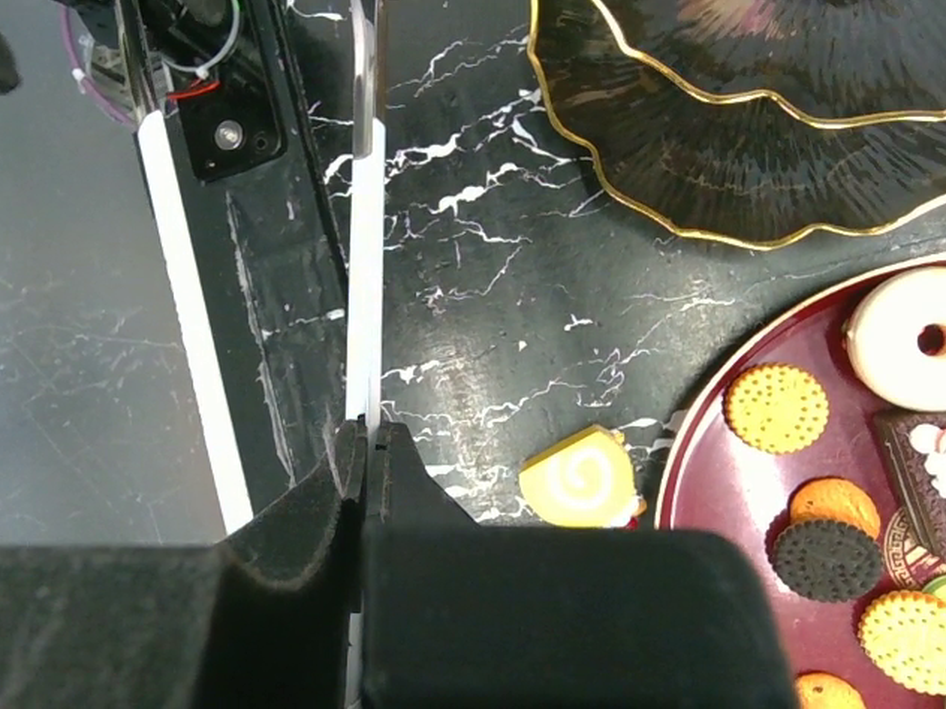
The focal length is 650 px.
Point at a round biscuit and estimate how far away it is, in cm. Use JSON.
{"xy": [774, 406], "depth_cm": 33.9}
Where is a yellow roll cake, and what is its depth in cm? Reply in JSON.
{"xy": [584, 476], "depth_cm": 34.8}
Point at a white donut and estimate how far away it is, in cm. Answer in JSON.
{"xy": [933, 338], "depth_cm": 31.5}
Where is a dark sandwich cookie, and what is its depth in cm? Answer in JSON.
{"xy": [828, 560], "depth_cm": 33.2}
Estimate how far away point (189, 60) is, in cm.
41.9
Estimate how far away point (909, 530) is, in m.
0.329
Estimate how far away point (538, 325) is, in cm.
38.8
